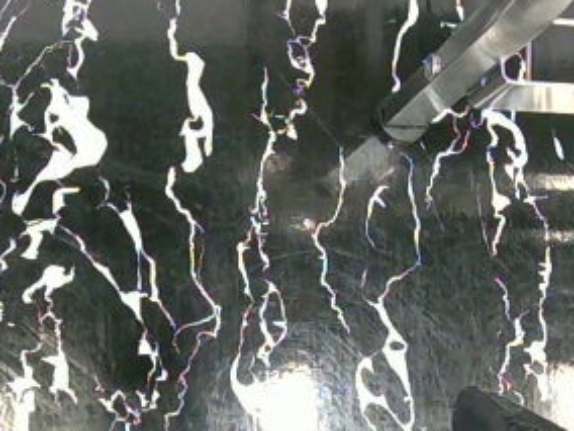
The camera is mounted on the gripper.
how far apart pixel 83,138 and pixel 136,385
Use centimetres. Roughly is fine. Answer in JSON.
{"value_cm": 11}
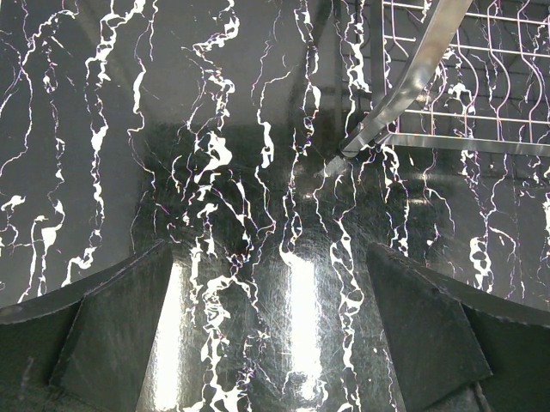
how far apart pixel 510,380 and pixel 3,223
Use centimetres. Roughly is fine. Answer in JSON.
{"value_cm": 41}
